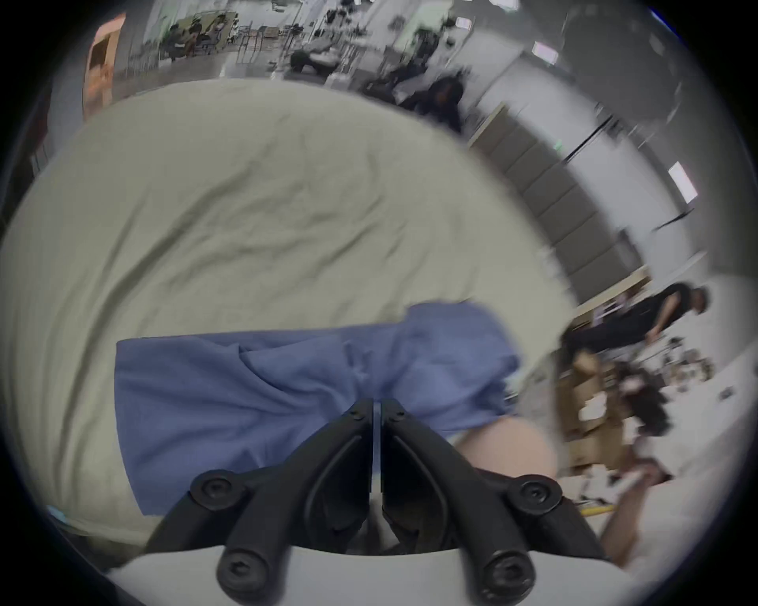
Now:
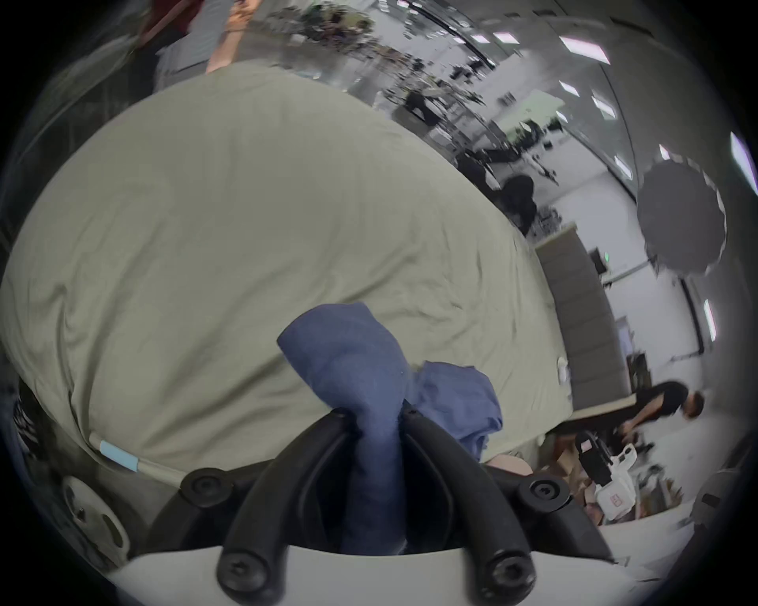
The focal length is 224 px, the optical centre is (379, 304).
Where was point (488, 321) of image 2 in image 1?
[409, 221]
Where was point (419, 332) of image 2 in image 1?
[258, 275]
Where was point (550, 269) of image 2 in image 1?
[495, 158]
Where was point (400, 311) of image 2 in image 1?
[220, 257]
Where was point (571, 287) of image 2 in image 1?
[526, 168]
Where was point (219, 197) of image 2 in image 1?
out of view
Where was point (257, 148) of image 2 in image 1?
out of view
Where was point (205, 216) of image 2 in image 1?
out of view
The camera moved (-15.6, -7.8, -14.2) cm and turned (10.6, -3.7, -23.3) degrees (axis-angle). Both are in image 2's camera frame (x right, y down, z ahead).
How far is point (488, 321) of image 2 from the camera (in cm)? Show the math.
Match in image 1: (409, 221)
Lens distortion: too large to triangulate
Depth ≈ 50.0 cm
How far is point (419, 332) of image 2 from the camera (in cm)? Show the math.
Match in image 1: (258, 275)
Lens distortion: too large to triangulate
Depth ≈ 35.3 cm
